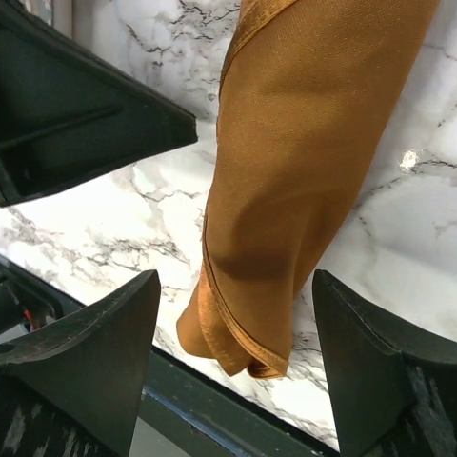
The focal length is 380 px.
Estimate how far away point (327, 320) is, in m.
0.12
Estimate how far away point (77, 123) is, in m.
0.15
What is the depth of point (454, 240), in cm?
14.5
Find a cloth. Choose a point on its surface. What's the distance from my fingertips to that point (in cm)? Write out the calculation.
Where the fingertips would meet: at (234, 280), depth ≈ 14.9 cm
Cloth: at (316, 70), depth ≈ 11.1 cm
Forward = object depth - fingertip depth = 11.1 - 14.9 = -3.8 cm
Right of the fingertips ≈ 2.6 cm
Down from the fingertips ≈ -6.7 cm
Total distance = √(forward² + right² + down²) = √((-3.8)² + 2.6² + (-6.7)²) = 8.1 cm
